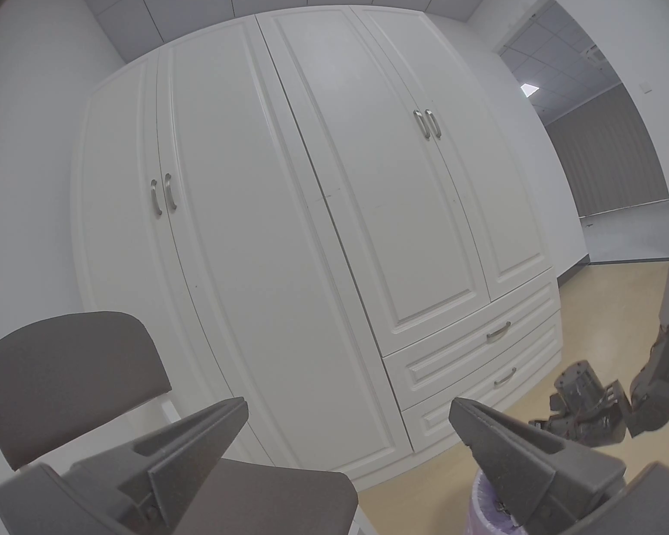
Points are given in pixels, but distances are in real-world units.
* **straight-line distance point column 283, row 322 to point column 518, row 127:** 46.5 inches
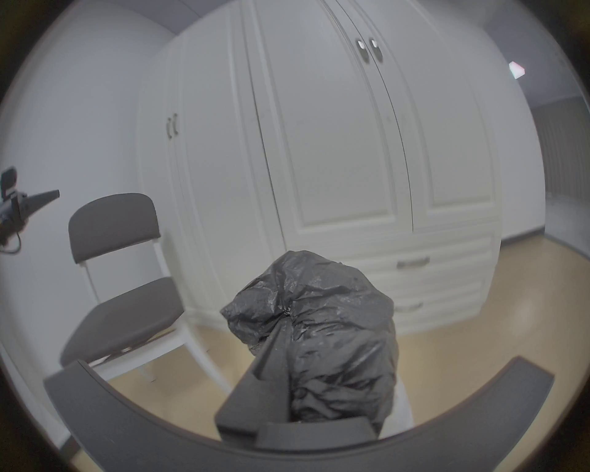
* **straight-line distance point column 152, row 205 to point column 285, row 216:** 21.3 inches
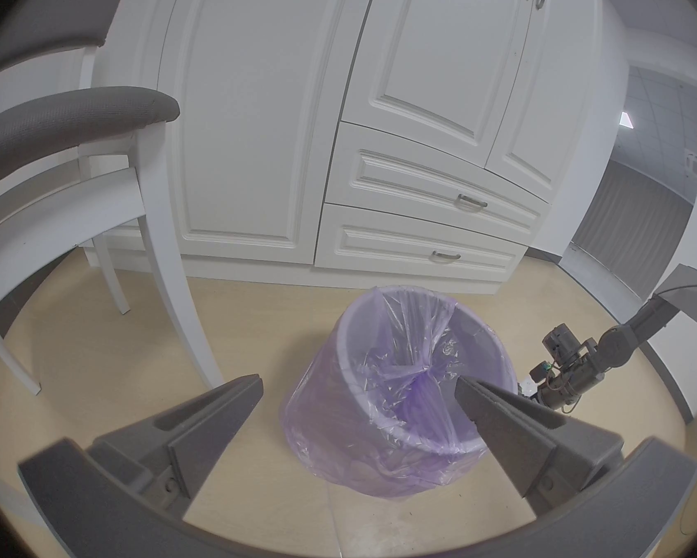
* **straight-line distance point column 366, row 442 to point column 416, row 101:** 22.6 inches
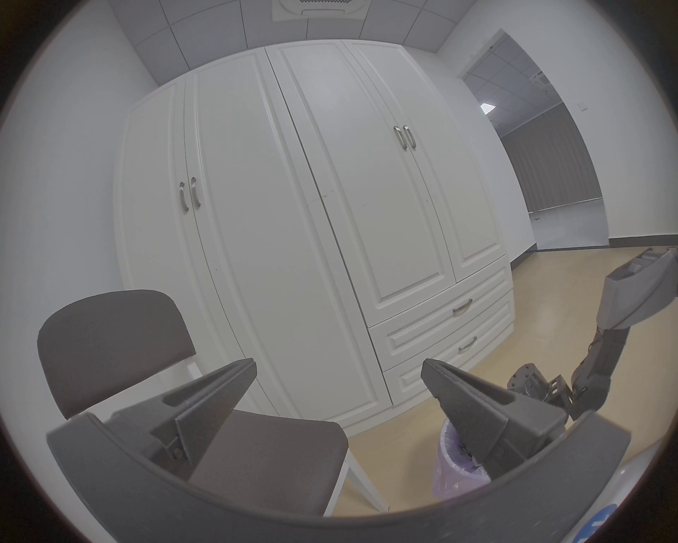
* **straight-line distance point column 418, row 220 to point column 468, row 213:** 10.9 inches
